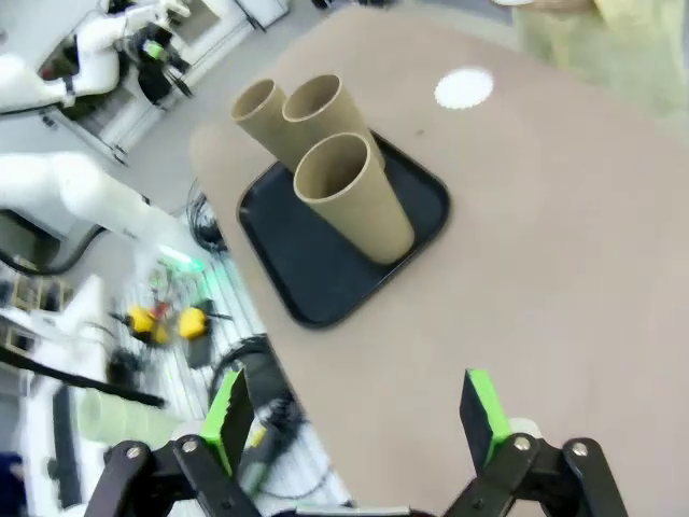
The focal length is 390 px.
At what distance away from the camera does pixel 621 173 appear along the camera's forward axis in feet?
1.256

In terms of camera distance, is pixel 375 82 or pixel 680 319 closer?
pixel 680 319

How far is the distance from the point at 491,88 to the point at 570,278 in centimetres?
33.2

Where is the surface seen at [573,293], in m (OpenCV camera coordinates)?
(0.243, 0.024, 0.366)

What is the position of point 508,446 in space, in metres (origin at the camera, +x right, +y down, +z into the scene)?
(0.043, 0.046, 0.088)

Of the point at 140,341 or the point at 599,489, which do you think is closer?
the point at 599,489

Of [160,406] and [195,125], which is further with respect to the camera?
[195,125]

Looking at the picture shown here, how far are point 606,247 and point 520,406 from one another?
20.0cm

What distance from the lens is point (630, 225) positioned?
1.174 ft

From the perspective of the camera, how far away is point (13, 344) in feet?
5.556

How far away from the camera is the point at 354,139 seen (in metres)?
0.387

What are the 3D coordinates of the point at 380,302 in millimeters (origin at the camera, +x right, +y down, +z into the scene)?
(43, 38, 472)

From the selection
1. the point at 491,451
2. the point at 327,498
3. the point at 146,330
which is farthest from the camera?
the point at 146,330

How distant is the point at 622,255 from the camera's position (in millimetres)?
352

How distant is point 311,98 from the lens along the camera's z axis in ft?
1.606

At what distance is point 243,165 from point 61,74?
3522mm

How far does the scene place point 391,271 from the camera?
0.468 metres

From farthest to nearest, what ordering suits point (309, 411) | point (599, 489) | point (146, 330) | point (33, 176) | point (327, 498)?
point (146, 330) → point (33, 176) → point (327, 498) → point (309, 411) → point (599, 489)

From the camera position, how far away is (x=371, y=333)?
18.06 inches

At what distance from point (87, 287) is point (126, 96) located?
3253mm

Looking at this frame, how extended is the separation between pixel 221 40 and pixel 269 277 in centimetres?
396.4

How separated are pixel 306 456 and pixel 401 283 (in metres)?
0.333

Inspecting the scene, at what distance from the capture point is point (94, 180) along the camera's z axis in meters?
0.653
